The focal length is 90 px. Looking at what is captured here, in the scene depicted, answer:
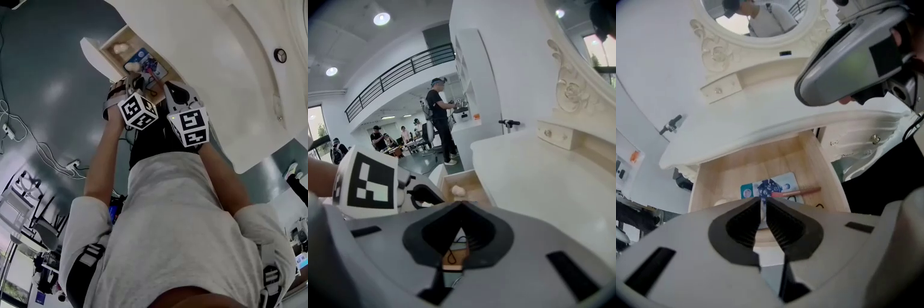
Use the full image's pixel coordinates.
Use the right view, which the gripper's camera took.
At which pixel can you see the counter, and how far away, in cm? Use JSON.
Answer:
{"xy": [767, 114], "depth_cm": 17.8}

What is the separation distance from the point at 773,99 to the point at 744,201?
23.0cm

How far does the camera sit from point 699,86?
340 millimetres

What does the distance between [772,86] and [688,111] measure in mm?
569

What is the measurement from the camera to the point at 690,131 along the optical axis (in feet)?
0.747

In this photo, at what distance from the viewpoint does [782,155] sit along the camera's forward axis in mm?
278

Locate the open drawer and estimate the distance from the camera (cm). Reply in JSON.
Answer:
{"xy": [749, 165], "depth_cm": 27.6}

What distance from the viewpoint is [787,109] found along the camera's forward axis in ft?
0.578

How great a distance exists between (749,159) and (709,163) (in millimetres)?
126

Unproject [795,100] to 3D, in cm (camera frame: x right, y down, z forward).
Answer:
(6.1, -12.4, 19.2)

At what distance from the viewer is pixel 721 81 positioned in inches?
10.43

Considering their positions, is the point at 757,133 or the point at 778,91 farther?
the point at 778,91

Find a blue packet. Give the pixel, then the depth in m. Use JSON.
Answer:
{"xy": [770, 185], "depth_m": 0.230}

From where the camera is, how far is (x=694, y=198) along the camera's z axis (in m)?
0.163

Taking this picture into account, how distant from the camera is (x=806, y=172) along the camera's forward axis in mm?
233

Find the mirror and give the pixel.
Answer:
[749, 15]

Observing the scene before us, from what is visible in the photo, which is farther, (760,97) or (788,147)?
(788,147)

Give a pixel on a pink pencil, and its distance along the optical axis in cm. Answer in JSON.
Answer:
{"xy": [800, 192], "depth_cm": 20.4}

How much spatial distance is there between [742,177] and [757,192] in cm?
6.4

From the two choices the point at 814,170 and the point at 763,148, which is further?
the point at 763,148

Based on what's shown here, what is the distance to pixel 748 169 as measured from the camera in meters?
0.270

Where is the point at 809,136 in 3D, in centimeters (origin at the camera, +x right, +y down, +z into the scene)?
(9.5, -4.2, 21.0)
